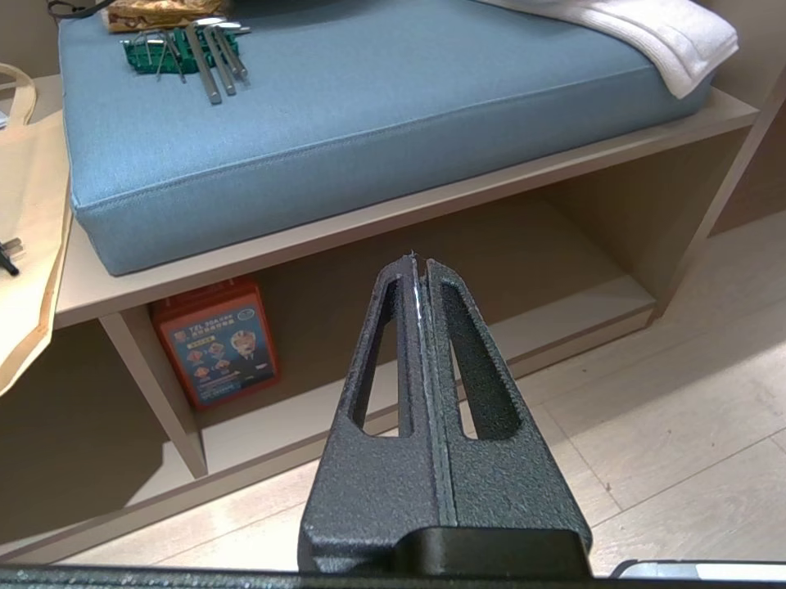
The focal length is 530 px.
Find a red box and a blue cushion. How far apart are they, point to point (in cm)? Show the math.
Red box: at (211, 324), depth ≈ 68.5 cm
Blue cushion: at (412, 92), depth ≈ 51.5 cm
Gap across the image ≈ 34.2 cm
Depth gap = 68.5 - 51.5 = 17.0 cm
Total distance = √(gap across the image² + depth gap²) = √(34.2² + 17.0²) = 38.2 cm
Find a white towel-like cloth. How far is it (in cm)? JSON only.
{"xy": [681, 33], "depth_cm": 57.6}
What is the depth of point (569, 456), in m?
0.80
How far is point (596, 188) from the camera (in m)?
0.98
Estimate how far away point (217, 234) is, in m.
0.49
